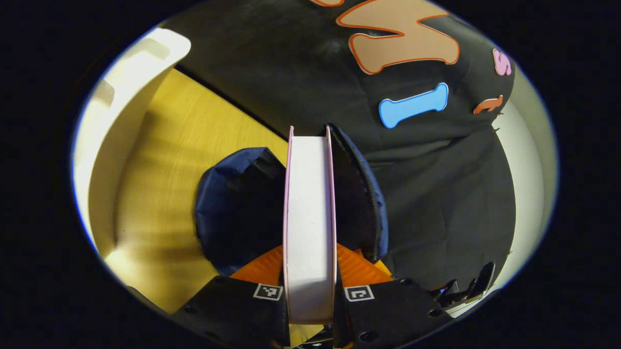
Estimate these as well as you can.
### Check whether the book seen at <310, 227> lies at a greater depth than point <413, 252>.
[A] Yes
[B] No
[B]

